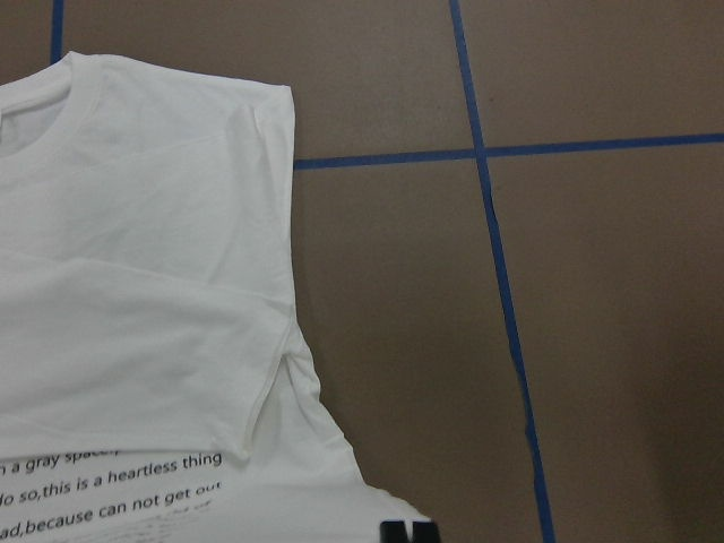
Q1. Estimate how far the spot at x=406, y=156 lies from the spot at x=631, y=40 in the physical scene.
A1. 11.3in

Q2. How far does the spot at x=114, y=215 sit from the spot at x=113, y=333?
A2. 4.0in

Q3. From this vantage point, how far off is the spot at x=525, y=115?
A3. 20.5in

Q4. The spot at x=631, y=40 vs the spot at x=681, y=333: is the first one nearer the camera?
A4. no

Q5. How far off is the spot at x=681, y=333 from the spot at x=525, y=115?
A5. 9.8in

